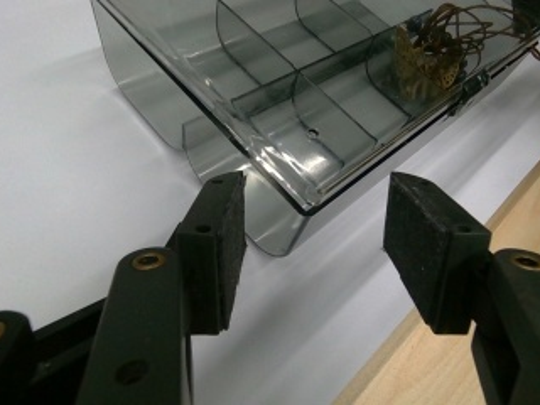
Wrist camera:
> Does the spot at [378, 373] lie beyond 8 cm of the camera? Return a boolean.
True
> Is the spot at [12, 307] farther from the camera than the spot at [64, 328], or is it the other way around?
spot at [12, 307]
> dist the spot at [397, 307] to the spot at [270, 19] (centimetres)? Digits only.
17.7
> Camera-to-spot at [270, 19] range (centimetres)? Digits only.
21.9
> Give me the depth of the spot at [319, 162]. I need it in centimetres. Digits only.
17.3
